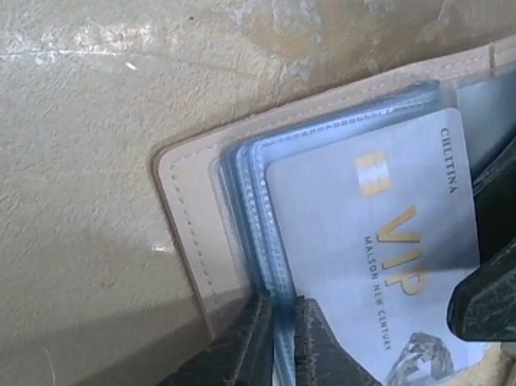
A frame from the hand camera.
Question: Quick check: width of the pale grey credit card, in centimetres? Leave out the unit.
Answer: 5.4

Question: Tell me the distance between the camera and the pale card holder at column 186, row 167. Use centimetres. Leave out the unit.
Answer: 13.3

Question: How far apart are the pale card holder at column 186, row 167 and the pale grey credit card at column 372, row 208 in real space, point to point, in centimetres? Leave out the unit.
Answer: 4.9

